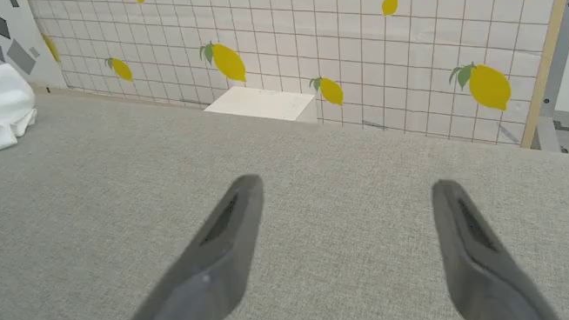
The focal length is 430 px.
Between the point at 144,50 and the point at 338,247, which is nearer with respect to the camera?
the point at 338,247

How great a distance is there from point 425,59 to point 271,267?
0.678m

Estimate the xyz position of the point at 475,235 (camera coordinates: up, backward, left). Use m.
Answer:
(-0.016, -0.087, -0.040)

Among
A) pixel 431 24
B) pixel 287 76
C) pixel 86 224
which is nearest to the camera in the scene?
pixel 86 224

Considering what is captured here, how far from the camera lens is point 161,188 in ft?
1.155

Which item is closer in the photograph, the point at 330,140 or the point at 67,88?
the point at 330,140

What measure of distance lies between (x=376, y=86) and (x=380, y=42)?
0.323ft

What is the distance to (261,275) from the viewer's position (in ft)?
0.866

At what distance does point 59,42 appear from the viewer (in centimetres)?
122.1

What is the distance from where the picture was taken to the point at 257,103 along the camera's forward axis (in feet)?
3.223

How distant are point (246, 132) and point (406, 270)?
0.223 m

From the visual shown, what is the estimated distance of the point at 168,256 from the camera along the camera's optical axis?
0.286 metres

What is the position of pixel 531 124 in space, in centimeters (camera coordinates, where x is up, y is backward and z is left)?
(6.9, -79.7, -48.6)

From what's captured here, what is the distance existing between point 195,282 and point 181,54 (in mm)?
1061

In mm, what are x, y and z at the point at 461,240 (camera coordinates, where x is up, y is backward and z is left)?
(-16, -85, -36)

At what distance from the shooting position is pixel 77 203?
0.347 meters

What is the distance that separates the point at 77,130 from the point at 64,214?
0.492 feet

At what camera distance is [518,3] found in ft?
2.279

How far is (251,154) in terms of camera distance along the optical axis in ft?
1.261

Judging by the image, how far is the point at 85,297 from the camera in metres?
0.267

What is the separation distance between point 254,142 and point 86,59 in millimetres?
994

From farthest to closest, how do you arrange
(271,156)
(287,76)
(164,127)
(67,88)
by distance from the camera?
(67,88), (287,76), (164,127), (271,156)

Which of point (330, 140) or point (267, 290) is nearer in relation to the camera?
point (267, 290)
